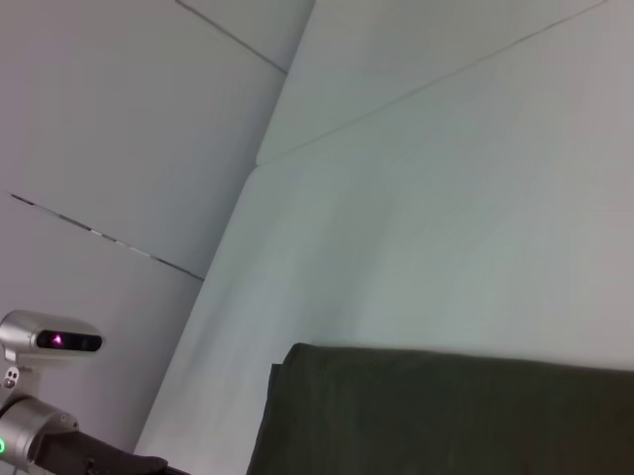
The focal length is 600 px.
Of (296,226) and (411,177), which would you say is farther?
(296,226)

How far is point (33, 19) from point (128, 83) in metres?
0.16

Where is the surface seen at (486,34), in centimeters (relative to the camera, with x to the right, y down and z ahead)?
(15.7, -19.9, 58.2)

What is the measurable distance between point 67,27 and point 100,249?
1.166 feet

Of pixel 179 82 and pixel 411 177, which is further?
pixel 179 82

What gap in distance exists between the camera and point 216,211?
1075mm

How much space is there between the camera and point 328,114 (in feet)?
2.78

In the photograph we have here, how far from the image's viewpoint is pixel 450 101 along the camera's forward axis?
0.58 m

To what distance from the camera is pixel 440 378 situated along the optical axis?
39.8 cm

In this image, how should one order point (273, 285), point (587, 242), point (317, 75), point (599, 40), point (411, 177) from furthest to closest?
point (317, 75) → point (273, 285) → point (411, 177) → point (599, 40) → point (587, 242)

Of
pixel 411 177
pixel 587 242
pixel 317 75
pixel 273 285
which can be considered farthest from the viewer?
pixel 317 75

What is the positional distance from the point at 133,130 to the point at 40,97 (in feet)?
0.47

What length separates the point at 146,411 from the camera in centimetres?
100.4

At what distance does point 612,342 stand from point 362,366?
19.5 centimetres

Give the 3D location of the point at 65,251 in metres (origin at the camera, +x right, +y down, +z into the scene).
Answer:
(-0.406, 0.018, 0.957)

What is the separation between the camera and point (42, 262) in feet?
3.08

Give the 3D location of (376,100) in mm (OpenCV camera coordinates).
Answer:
(65, -170, 728)

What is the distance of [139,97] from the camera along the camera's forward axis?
3.316 ft

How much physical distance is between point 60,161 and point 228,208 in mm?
283

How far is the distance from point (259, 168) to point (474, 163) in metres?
0.55

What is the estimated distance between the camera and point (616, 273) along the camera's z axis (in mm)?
348

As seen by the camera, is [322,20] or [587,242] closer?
[587,242]

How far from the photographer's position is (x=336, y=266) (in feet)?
2.07
